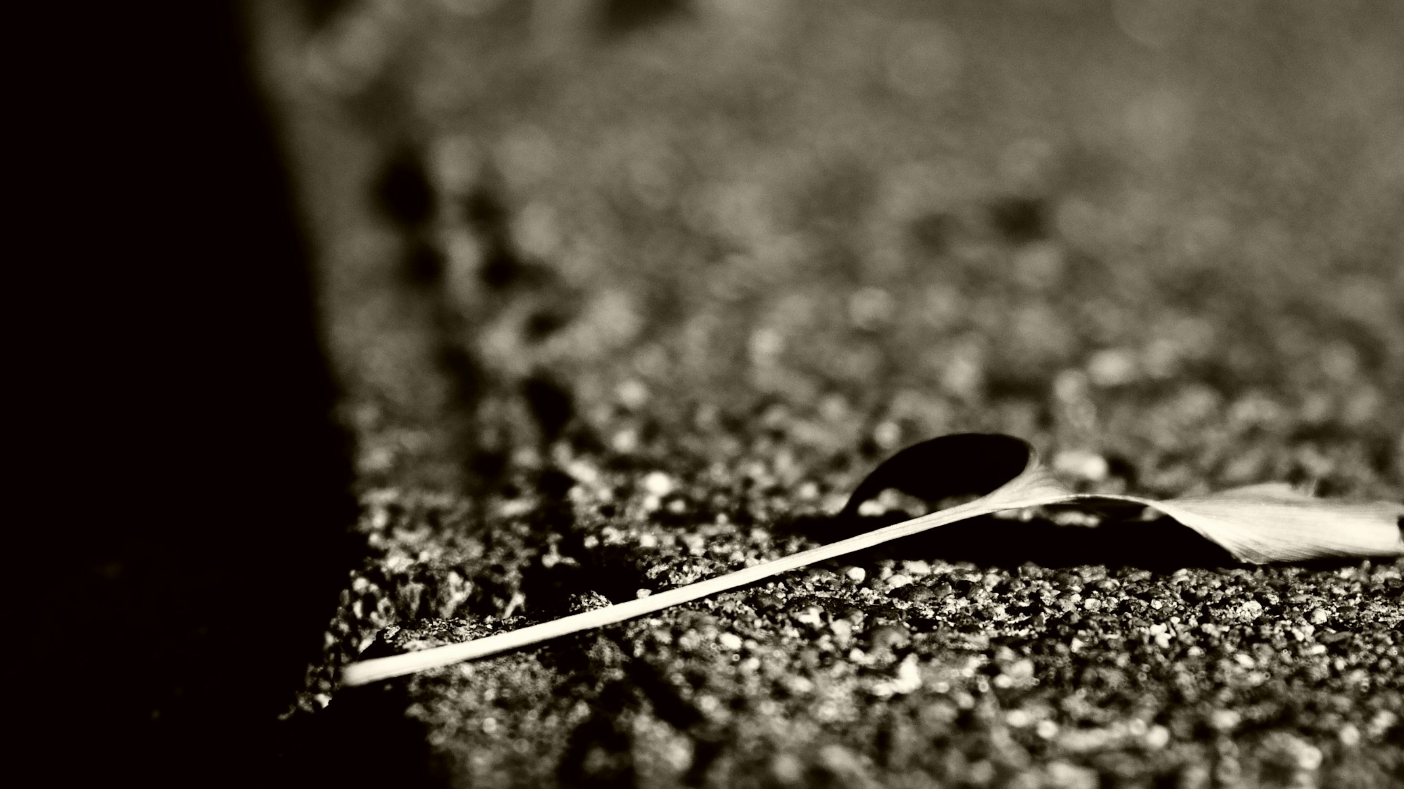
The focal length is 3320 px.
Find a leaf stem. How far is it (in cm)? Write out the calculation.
Location: (708, 583)
Edges: (345, 677), (1084, 489)
Apparent span = sqrt((1084 - 345)^2 + (677 - 489)^2) = 763 px
True span ≈ 5.0 cm
Distance = focal length * true span / apparent span = 3320 * 5.0 / 763 = 21.8 cm
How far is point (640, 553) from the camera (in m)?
0.23
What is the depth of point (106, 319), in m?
0.26
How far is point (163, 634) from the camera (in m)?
0.22
